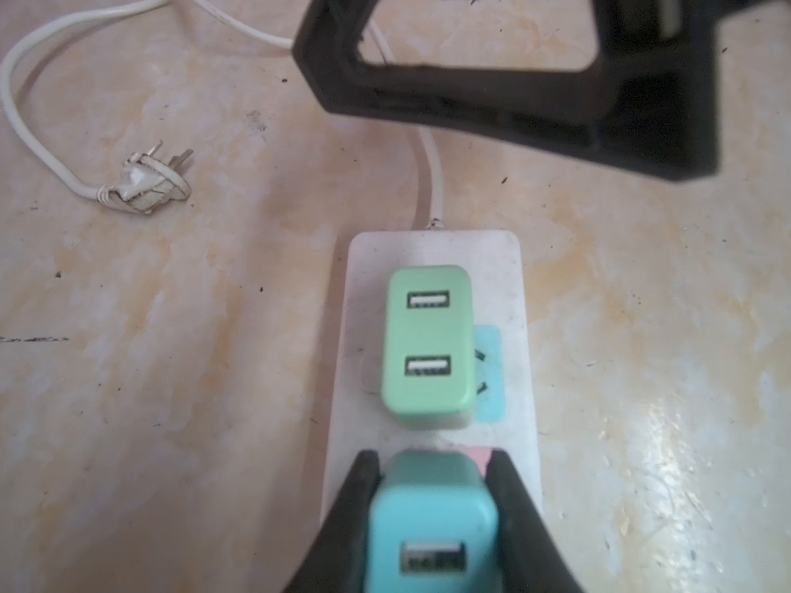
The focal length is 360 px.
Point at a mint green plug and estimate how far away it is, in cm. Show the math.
Pixel: (430, 334)
Endpoints: (384, 347), (473, 347)
Size in pixels = 473 − 384 = 89 px
Actual size ≈ 2.5 cm
Distance = focal length × actual size / size in pixels = 360 × 2.5 / 89 = 10.1 cm
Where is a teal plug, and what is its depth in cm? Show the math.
Pixel: (434, 508)
Endpoints: (369, 521), (497, 521)
Size in pixels = 497 − 369 = 128 px
Actual size ≈ 2.5 cm
Distance = focal length × actual size / size in pixels = 360 × 2.5 / 128 = 7.0 cm
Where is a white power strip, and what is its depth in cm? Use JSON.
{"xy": [484, 251], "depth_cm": 16.0}
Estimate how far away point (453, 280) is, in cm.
10.9
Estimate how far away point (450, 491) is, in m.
0.074
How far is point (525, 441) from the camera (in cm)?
13.0
